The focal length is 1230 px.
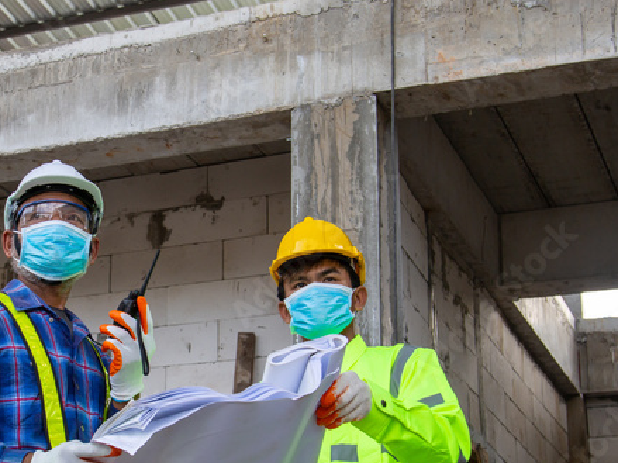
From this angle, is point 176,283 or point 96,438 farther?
point 176,283

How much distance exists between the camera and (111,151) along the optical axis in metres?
6.05

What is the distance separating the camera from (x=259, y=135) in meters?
5.95

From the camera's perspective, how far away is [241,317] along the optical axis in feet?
23.2

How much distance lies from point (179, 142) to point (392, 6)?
1206 millimetres

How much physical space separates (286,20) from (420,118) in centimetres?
133

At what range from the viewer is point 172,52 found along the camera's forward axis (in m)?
6.00

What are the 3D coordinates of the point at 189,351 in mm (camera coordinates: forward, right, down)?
(7054, -691, 693)

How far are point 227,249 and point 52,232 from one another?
14.2 ft

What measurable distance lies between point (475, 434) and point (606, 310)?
20.2 feet

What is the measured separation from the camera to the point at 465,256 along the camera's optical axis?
8093 mm

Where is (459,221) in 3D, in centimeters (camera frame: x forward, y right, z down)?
(769, 91, -6)

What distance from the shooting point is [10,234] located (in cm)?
298

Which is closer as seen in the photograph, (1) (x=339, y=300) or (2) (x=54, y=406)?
(2) (x=54, y=406)

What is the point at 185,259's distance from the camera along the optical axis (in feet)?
24.1

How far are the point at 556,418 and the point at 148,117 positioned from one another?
641cm

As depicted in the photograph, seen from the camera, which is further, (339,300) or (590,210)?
(590,210)

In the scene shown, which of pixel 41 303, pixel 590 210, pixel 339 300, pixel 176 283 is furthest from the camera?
pixel 590 210

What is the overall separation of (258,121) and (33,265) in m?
2.99

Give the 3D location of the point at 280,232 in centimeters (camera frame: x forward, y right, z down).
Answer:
(726, -17, 1)

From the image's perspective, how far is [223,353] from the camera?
697cm

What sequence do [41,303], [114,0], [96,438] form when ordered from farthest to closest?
[114,0]
[41,303]
[96,438]

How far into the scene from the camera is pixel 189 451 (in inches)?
97.4
